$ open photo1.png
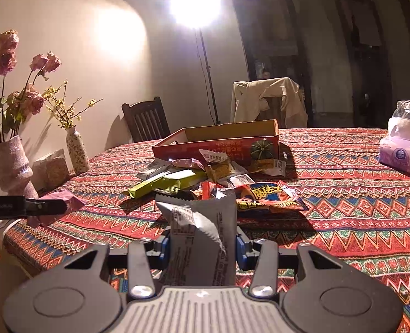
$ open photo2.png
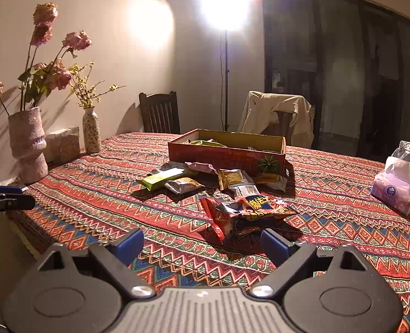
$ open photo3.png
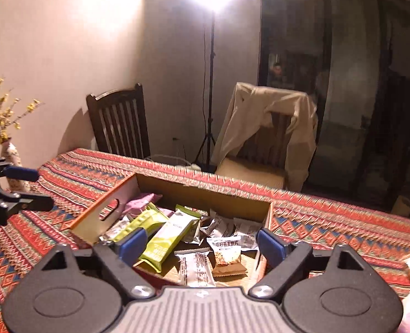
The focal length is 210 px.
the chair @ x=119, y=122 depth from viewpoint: 1021 millimeters
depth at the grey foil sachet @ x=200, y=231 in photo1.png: 110 millimeters
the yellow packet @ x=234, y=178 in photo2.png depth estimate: 462 millimeters
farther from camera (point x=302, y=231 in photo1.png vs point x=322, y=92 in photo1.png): point x=322, y=92 in photo1.png
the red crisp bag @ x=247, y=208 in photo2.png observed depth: 323 millimeters
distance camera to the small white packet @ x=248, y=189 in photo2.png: 433 millimeters
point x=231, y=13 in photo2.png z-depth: 1645 millimeters
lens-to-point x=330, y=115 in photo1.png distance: 1853 millimeters
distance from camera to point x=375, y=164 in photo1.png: 358 millimeters
